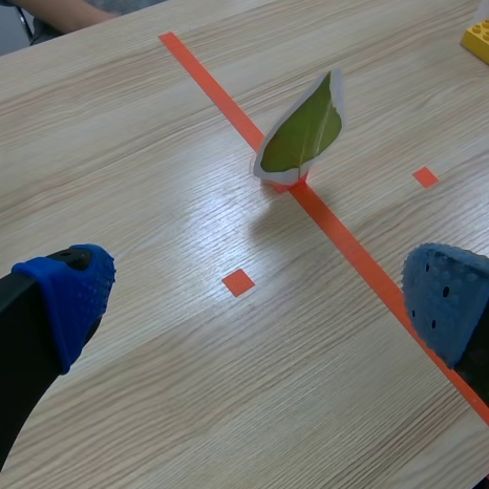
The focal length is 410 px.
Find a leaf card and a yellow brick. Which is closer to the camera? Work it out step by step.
Leaf card: pixel (314, 121), depth ≈ 32.1 cm
Yellow brick: pixel (487, 40), depth ≈ 46.0 cm
Comparison: 32.1 < 46.0
Answer: leaf card
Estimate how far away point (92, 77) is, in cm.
45.2
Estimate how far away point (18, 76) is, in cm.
45.1
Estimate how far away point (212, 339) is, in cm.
31.9
